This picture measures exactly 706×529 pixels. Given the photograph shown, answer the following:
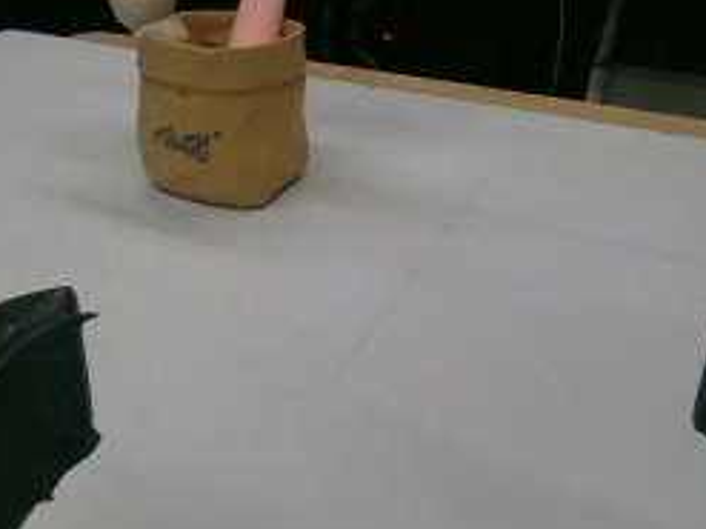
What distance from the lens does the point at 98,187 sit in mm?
324

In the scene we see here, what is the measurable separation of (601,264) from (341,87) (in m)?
0.266

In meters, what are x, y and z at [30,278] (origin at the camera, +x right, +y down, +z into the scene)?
(-0.133, 0.006, 0.253)

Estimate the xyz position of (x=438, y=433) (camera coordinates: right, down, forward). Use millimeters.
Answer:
(26, 51, 186)

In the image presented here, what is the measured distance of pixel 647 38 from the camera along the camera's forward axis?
1.539m

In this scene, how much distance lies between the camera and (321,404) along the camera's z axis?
0.195 m

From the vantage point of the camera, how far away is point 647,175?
0.336 meters

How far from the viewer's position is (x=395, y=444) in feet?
0.597

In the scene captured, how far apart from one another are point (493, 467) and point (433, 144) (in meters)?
0.237

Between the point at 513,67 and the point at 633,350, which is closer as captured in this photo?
the point at 633,350

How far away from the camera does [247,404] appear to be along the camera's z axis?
0.638 ft

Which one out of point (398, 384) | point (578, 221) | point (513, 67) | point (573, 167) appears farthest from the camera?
point (513, 67)

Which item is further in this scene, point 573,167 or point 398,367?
point 573,167

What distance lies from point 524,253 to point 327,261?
85mm

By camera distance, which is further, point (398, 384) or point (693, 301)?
point (693, 301)

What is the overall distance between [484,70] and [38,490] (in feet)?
5.866

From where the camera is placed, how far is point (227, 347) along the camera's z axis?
0.716 feet

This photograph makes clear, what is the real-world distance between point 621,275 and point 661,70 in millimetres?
1527

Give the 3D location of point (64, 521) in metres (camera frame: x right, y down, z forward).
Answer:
(-0.076, 0.068, 0.158)

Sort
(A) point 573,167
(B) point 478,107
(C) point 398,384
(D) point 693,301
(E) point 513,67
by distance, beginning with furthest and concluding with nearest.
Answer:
(E) point 513,67, (B) point 478,107, (A) point 573,167, (D) point 693,301, (C) point 398,384

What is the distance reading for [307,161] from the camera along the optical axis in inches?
12.85

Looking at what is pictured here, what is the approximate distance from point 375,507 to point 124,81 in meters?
0.415

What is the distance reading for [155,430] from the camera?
185 mm
